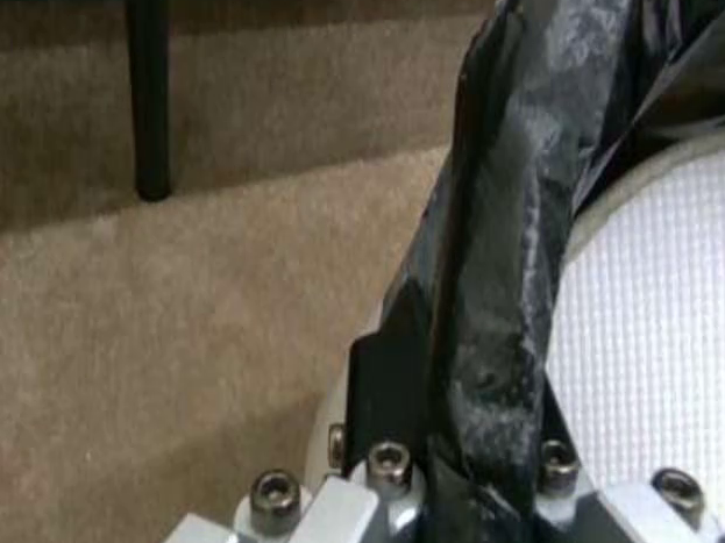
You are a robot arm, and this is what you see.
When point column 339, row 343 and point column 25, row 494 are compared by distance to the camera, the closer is point column 25, row 494.
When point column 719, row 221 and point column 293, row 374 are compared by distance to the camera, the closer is point column 719, row 221.
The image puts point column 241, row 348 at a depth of 45 cm.
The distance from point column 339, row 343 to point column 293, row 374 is 5 cm.
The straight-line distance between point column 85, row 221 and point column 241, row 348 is 14 cm.
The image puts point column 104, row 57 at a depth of 50 cm.
